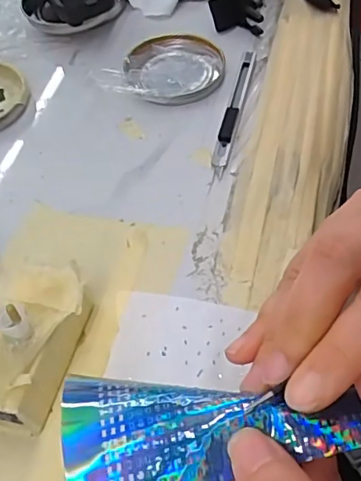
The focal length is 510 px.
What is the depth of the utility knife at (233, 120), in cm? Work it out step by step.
Edge pixels: (251, 52), (216, 171)
Actual size across the view: about 9.4 cm
Size in pixels = sqrt((251 - 216)^2 + (171 - 52)^2) = 124 px
Distance from the camera = focal length * actual size / size in pixels = 510 * 9.4 / 124 = 38.7 cm
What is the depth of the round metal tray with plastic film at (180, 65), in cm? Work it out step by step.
Edge pixels: (122, 69), (225, 69)
Actual size across the view: about 8.2 cm
Size in pixels = 225 - 122 = 103 px
Distance from the camera = focal length * actual size / size in pixels = 510 * 8.2 / 103 = 40.6 cm
